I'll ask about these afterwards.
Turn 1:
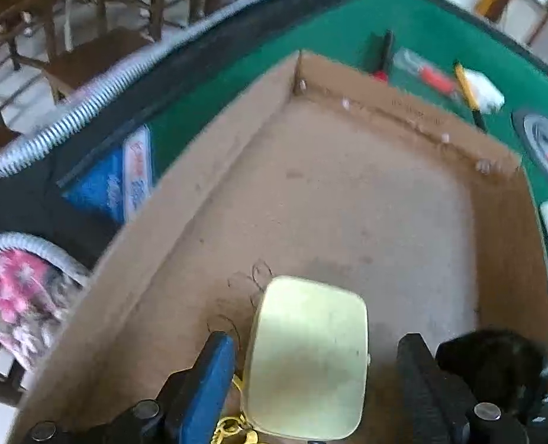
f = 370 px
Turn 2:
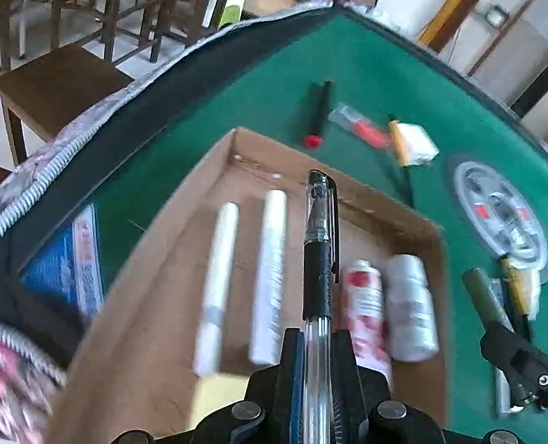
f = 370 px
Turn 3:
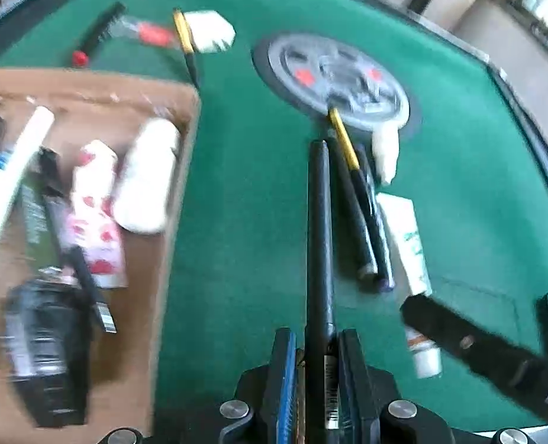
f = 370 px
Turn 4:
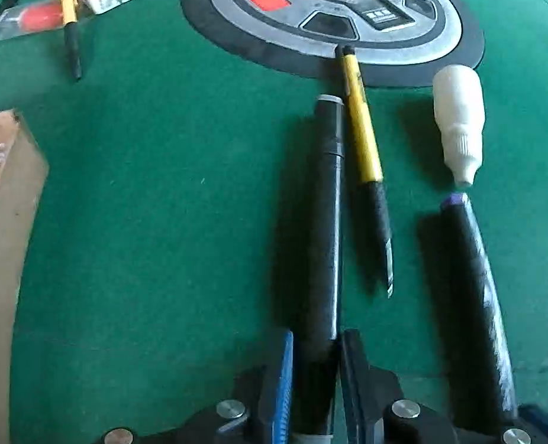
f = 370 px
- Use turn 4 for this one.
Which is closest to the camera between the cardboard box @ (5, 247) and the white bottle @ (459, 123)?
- The cardboard box
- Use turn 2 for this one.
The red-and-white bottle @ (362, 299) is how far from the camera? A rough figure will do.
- Roughly 10 in
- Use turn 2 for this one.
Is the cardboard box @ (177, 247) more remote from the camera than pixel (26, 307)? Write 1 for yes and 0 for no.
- 1
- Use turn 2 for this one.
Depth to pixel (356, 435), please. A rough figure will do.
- Roughly 3 in
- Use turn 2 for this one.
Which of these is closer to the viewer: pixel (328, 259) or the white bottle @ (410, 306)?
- Pixel (328, 259)
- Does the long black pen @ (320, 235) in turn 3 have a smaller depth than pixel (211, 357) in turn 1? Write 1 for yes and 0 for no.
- 0
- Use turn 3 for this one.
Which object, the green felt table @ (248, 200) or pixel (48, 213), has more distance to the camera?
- The green felt table @ (248, 200)
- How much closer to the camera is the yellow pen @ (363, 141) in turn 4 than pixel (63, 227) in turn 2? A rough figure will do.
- 3 in
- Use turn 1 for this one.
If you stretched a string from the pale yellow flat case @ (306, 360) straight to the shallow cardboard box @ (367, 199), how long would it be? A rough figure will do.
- Roughly 5 in
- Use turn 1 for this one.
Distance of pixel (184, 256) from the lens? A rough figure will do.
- Roughly 7 in
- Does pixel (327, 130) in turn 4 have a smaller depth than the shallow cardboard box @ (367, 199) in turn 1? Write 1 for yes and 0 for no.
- 1
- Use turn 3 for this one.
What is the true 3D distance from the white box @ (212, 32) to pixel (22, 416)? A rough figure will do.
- Roughly 15 in
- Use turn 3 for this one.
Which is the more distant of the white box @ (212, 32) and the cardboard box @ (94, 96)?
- The white box
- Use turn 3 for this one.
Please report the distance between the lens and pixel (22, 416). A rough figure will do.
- Roughly 5 in
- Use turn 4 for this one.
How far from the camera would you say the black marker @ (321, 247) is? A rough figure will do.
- Roughly 5 in
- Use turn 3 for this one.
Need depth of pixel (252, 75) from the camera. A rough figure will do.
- Roughly 15 in
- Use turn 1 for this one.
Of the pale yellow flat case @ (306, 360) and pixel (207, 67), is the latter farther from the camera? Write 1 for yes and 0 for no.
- 1
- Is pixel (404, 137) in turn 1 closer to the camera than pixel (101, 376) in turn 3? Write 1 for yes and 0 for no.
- 0
